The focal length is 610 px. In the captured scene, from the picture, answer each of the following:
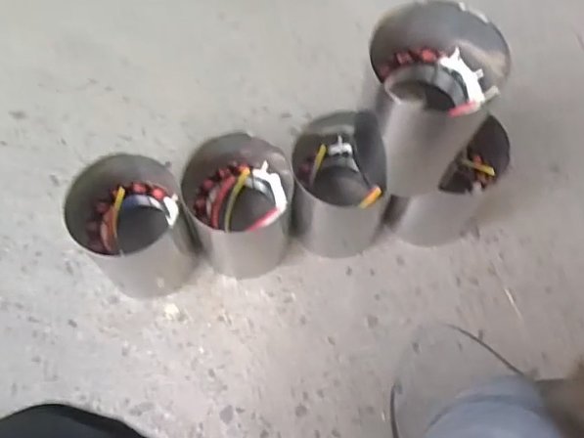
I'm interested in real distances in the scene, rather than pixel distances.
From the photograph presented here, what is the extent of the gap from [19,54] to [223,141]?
1.393 feet

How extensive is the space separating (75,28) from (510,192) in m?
0.675

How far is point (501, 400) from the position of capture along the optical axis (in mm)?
368

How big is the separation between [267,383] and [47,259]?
1.054ft

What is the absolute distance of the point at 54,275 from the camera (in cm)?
76.1

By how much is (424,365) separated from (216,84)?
1.582 ft

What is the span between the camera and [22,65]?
2.904 ft

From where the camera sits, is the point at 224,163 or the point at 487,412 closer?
the point at 487,412

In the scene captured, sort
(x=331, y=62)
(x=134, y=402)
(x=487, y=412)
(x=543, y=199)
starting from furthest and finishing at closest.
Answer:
(x=331, y=62), (x=543, y=199), (x=134, y=402), (x=487, y=412)

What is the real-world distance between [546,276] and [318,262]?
0.291 meters

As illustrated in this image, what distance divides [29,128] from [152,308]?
12.60 inches

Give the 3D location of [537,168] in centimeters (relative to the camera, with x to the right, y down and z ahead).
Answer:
(33.8, -6.9, 83.4)

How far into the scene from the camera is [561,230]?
79.8 centimetres

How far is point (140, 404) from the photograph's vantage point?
2.310 ft

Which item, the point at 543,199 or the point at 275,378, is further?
the point at 543,199

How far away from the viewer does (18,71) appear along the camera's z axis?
881mm

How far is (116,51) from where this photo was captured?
902 mm

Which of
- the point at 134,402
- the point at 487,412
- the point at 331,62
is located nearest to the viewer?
the point at 487,412

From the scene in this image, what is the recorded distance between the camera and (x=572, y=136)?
0.846 metres

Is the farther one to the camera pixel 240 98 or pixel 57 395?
pixel 240 98

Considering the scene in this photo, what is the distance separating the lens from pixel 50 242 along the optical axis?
77.9cm

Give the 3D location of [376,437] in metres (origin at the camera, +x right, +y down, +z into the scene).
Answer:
(0.097, 0.251, 0.695)

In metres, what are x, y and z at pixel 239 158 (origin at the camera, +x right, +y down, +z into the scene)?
(-0.063, -0.072, 0.727)
